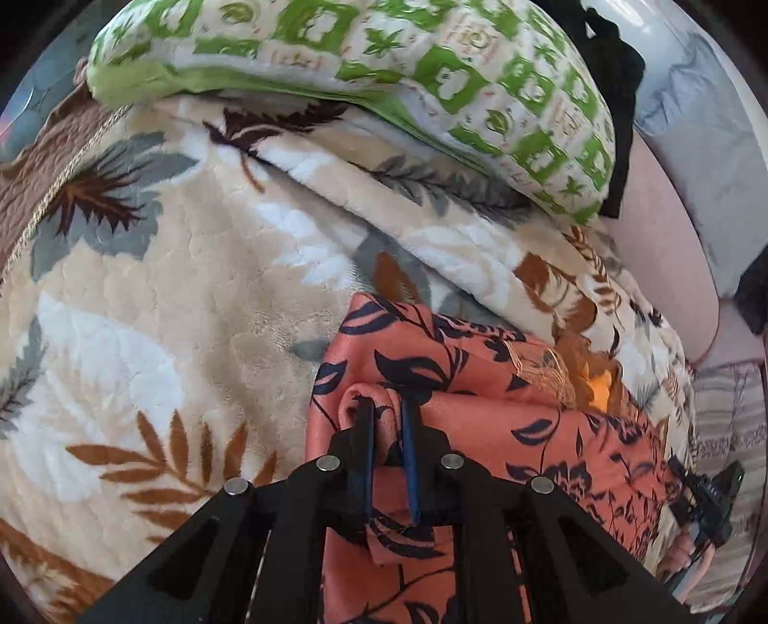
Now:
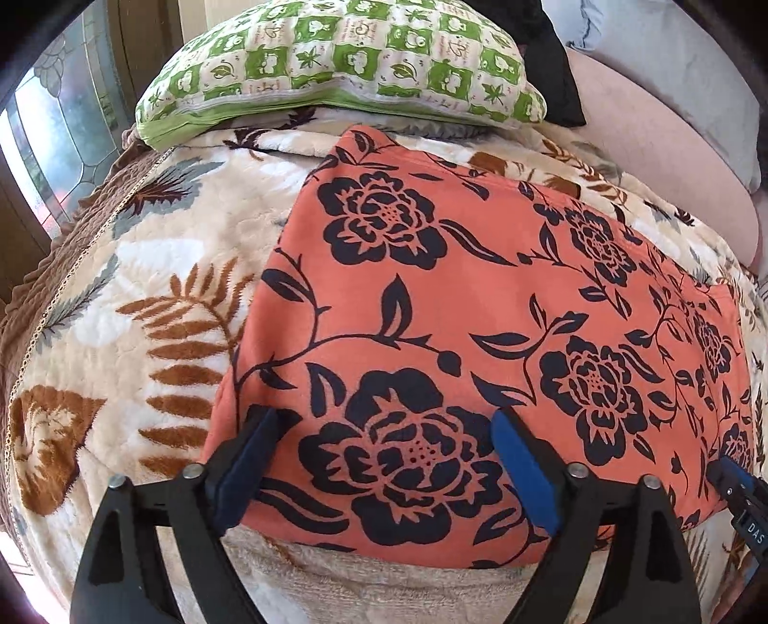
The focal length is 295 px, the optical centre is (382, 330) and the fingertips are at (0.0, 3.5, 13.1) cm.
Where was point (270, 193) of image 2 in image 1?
[274, 269]
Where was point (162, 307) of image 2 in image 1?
[143, 475]
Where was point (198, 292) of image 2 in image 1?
[199, 475]
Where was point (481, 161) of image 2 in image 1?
[526, 270]
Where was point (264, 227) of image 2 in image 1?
[273, 357]
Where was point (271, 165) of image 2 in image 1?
[277, 209]
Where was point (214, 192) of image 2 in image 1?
[182, 236]
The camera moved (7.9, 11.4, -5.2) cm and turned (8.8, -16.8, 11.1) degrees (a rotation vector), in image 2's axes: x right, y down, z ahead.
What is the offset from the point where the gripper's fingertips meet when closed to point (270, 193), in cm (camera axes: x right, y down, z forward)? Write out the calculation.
Same point in image 1: (274, 269)
Lens distortion: too large to triangulate
Estimated depth ≈ 21.3 cm
Right of the camera ≈ -9.3 cm
Down from the camera ≈ -11.3 cm
From the fingertips = (right, down, depth) - fingertips = (-9.3, -11.3, 21.3) - (0.0, 3.5, 13.1) = (-9.3, -14.8, 8.2) cm
Between the fingers? no
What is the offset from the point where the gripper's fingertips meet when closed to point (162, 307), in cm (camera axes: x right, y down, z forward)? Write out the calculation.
Same point in image 1: (143, 475)
Lens distortion: too large to triangulate
Estimated depth ≈ 15.5 cm
Right of the camera ≈ -14.5 cm
Down from the camera ≈ -1.5 cm
From the fingertips = (right, down, depth) - fingertips = (-14.5, -1.5, 15.5) - (0.0, 3.5, 13.1) = (-14.5, -5.0, 2.4) cm
Between the fingers? no
